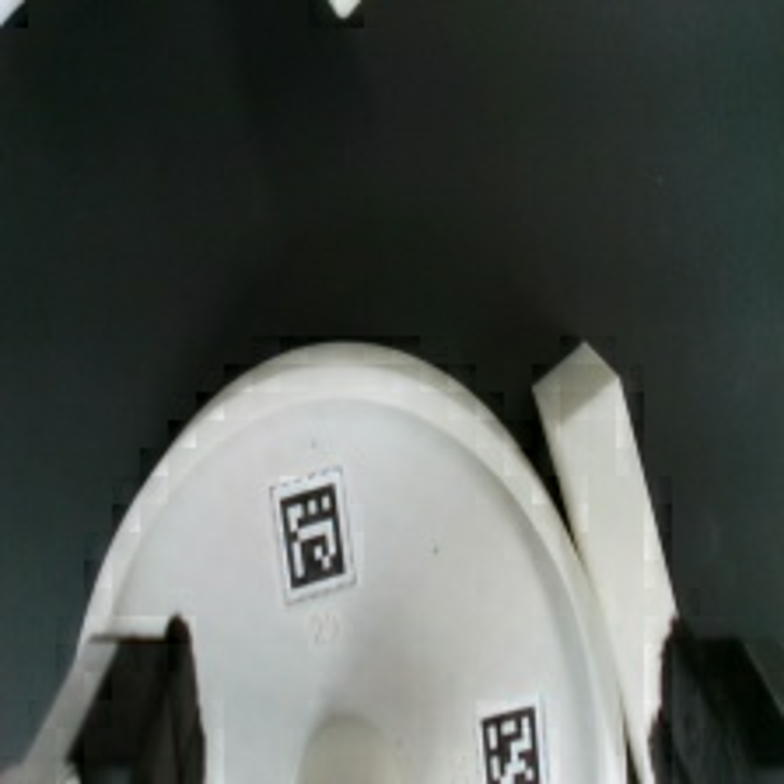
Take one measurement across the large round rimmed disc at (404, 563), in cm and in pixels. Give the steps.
True size ≈ 15.8 cm
Edge pixels: (106, 563), (575, 563)
Size in pixels = 575 − 106 = 469 px
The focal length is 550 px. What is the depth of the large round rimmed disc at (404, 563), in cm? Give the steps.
Depth = focal length × true size / size in pixels = 550 × 15.8 / 469 = 18.5 cm
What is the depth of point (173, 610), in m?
0.203
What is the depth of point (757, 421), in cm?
20.2
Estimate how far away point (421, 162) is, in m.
0.188
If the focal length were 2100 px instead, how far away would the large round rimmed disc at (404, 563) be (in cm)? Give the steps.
Depth = focal length × true size / size in pixels = 2100 × 15.8 / 469 = 70.7 cm
